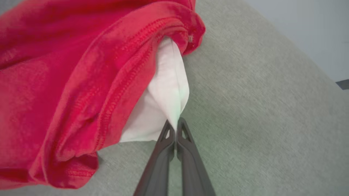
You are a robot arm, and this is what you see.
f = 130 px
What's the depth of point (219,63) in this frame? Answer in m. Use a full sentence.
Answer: Measured from the camera, point (219,63) is 0.201 m away.
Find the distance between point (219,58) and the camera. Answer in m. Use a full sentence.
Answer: The depth of point (219,58) is 0.203 m.
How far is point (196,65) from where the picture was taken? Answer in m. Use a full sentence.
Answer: Measured from the camera, point (196,65) is 0.192 m away.
